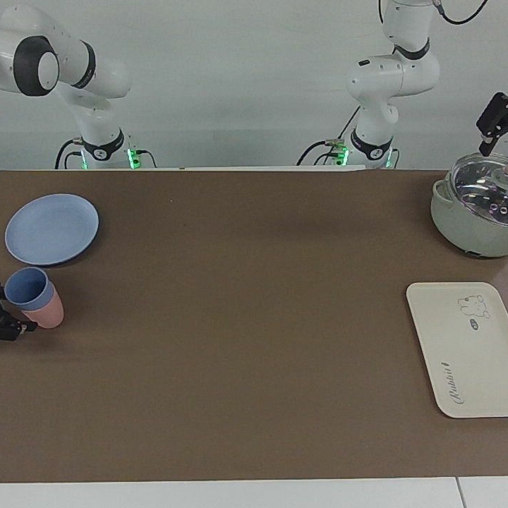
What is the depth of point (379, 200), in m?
1.186
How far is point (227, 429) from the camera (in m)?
0.837
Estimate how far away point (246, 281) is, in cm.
103.1
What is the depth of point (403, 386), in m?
0.890
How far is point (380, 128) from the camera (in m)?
1.239
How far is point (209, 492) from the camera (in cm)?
77.3
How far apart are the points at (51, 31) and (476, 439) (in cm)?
116.2
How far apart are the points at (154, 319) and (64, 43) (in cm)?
62.8
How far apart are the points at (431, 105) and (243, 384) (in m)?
1.540
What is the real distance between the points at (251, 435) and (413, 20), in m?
0.986
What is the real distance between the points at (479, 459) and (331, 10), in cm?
141.2
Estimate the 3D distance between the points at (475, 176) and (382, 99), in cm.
30.9
